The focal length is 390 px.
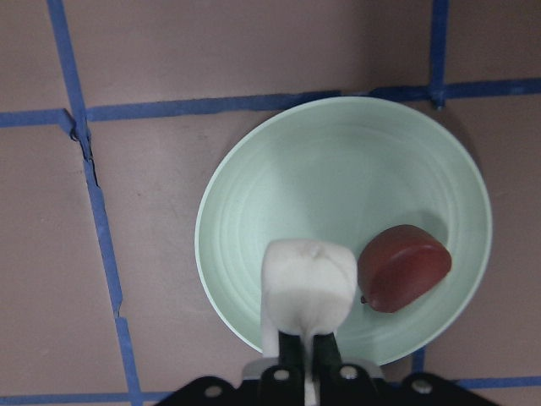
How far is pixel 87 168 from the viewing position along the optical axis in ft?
0.914

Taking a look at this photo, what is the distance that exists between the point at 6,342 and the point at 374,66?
36.0cm

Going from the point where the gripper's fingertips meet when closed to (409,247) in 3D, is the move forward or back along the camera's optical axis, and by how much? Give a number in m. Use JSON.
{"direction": "forward", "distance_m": 0.096}

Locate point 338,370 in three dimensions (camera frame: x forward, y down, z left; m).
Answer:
(0.116, 0.049, -0.019)

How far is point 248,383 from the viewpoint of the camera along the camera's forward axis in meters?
0.117

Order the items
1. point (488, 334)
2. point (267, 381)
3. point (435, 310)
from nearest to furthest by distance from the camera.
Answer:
point (267, 381) < point (435, 310) < point (488, 334)

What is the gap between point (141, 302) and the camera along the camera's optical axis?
0.311 meters

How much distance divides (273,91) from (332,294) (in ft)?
0.517

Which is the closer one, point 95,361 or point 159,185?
point 159,185

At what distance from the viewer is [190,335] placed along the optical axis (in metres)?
0.320

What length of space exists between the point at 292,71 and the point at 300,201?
0.290 feet

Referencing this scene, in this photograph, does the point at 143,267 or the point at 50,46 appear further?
the point at 143,267

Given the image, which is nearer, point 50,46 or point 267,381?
point 267,381

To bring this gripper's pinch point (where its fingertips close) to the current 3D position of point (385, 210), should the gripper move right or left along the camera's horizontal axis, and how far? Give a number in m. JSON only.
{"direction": "right", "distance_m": 0.069}

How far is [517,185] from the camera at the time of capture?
10.92 inches

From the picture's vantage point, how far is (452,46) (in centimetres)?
25.0

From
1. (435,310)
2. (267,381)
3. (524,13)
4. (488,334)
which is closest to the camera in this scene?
(267,381)

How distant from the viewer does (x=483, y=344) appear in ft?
1.043

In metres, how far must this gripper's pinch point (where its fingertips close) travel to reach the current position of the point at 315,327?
0.020

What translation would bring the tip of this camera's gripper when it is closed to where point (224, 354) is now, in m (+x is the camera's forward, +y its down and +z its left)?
(0.165, 0.067, 0.053)

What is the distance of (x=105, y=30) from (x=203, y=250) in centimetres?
15.6

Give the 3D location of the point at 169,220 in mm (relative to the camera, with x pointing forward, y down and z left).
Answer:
(290, 12, 76)

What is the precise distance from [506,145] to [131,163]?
0.261 meters

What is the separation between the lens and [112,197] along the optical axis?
0.285m

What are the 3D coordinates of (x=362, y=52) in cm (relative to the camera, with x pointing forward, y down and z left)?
(25.2, -9.8, -5.7)

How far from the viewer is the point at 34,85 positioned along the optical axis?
261mm

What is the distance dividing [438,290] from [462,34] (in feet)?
0.577
